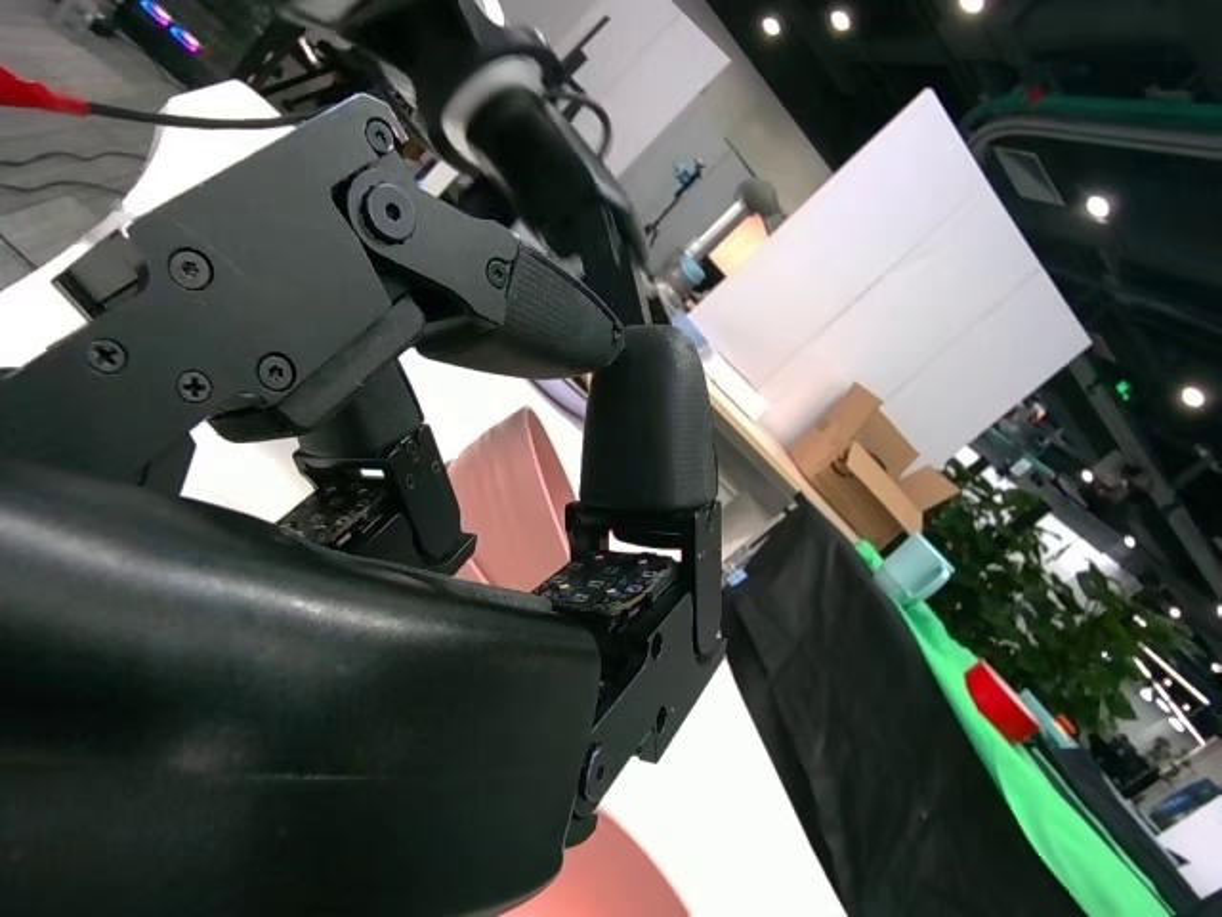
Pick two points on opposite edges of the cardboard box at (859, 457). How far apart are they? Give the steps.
Physical span ≈ 40.4 cm
Edges: (823, 416), (921, 526)
Span in the image = sqrt((921 - 823)^2 + (526 - 416)^2) = 147 px
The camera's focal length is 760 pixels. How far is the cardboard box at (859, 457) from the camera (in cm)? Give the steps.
Distance = focal length * physical span / span in the image = 760 * 40.4 / 147 = 208.9 cm
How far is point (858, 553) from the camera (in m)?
1.10
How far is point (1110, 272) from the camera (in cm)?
398.5
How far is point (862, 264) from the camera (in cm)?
207.5
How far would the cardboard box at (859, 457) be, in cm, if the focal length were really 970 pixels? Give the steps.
Distance = focal length * physical span / span in the image = 970 * 40.4 / 147 = 266.6 cm
